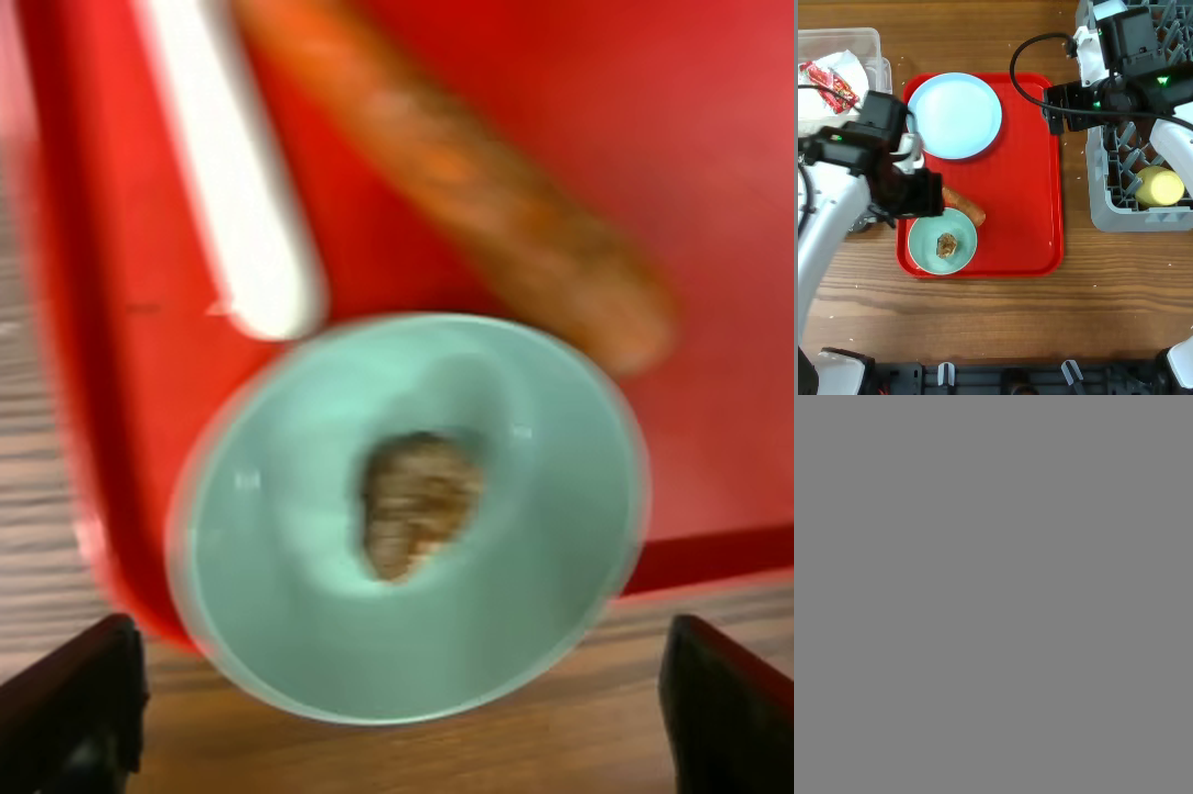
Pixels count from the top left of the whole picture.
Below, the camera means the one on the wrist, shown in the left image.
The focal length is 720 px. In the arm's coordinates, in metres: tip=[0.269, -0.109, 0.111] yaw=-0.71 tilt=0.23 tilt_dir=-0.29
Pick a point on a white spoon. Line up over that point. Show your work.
White spoon: pixel (233, 166)
Where the gripper would land: (320, 376)
Gap right in the picture ≈ -0.021 m
Gap up in the picture ≈ 0.056 m
Picture right, in the arm's axes = (cos(yaw), sin(yaw)) = (cos(-0.71), sin(-0.71)) = (0.758, -0.652)
Picture up, in the arm's axes = (-sin(yaw), cos(yaw)) = (0.652, 0.758)
Move = gap right × picture right + gap up × picture up = -0.021 × (0.758, -0.652) + 0.056 × (0.652, 0.758) = (0.021, 0.056) m
Goal = tip + move = (0.269, -0.109) + (0.021, 0.056) = (0.290, -0.053) m
Distance to move = √(0.021² + 0.056²) = 0.060 m
Lined up to begin with (within 0.02 m)? 0.060 ≥ 0.02, so no
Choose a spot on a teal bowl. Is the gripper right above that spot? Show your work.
Teal bowl: pixel (530, 541)
Where the gripper would land: (320, 376)
Gap right in the picture ≈ 0.064 m
Gap up in the picture ≈ -0.058 m
Picture right, in the arm's axes = (cos(yaw), sin(yaw)) = (cos(-0.71), sin(-0.71)) = (0.758, -0.652)
Picture up, in the arm's axes = (-sin(yaw), cos(yaw)) = (0.652, 0.758)
Move = gap right × picture right + gap up × picture up = 0.064 × (0.758, -0.652) + (-0.058) × (0.652, 0.758) = (0.011, -0.086) m
Goal = tip + move = (0.269, -0.109) + (0.011, -0.086) = (0.280, -0.195) m
Distance to move = √(0.011² + (-0.086)²) = 0.087 m
Lined up (within 0.02 m)? 0.087 ≥ 0.02, so no
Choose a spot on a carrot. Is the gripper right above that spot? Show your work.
Carrot: pixel (452, 177)
Where the gripper would land: (320, 376)
Gap right in the picture ≈ 0.031 m
Gap up in the picture ≈ 0.054 m
Picture right, in the arm's axes = (cos(yaw), sin(yaw)) = (cos(-0.71), sin(-0.71)) = (0.758, -0.652)
Picture up, in the arm's axes = (-sin(yaw), cos(yaw)) = (0.652, 0.758)
Move = gap right × picture right + gap up × picture up = 0.031 × (0.758, -0.652) + 0.054 × (0.652, 0.758) = (0.059, 0.021) m
Goal = tip + move = (0.269, -0.109) + (0.059, 0.021) = (0.328, -0.088) m
Distance to move = √(0.059² + 0.021²) = 0.063 m
Lined up (within 0.02 m)? 0.063 ≥ 0.02, so no
